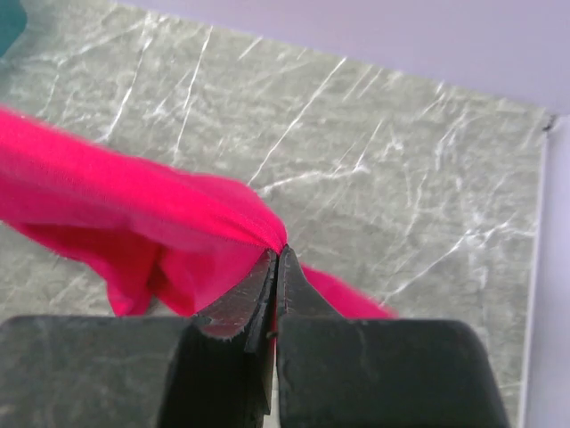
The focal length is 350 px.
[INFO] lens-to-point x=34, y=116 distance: 54.6 cm
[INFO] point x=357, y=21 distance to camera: 52.2 cm
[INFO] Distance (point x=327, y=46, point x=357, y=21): 7.1 cm
